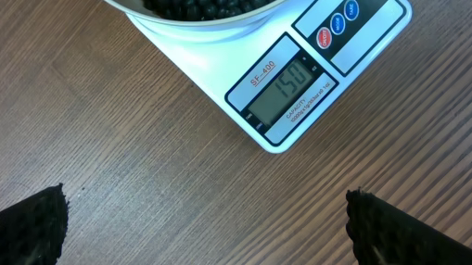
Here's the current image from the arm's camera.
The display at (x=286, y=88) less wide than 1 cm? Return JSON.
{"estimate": false}

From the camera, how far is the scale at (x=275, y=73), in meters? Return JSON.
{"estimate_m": 0.222}

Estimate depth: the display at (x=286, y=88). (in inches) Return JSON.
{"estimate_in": 8.8}

